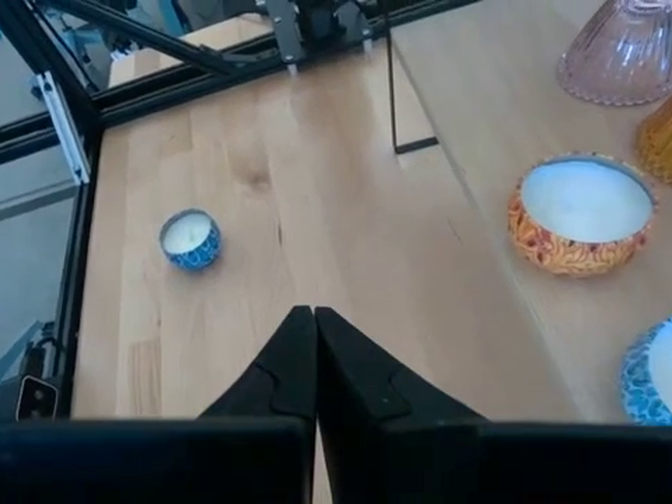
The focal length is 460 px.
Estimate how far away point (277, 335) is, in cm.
8.7
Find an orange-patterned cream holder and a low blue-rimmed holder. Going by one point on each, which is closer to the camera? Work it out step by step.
Orange-patterned cream holder: pixel (581, 202), depth ≈ 22.1 cm
Low blue-rimmed holder: pixel (189, 231), depth ≈ 47.5 cm
Comparison: 22.1 < 47.5
Closer to the camera: orange-patterned cream holder
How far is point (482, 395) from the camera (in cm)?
34.5
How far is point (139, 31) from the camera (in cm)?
57.6
